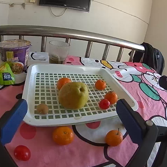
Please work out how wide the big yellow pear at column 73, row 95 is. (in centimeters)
Just about 7.0 cm.
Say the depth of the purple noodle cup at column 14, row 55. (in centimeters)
The camera is 31.7 cm from the purple noodle cup at column 14, row 55.
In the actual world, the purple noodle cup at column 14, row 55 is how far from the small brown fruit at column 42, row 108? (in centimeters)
20.9 cm or so.
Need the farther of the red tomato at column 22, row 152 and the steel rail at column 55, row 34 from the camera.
That would be the steel rail.
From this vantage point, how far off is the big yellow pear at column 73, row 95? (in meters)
It's roughly 0.220 m from the lens.
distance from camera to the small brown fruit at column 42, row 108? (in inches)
8.4 in or so.
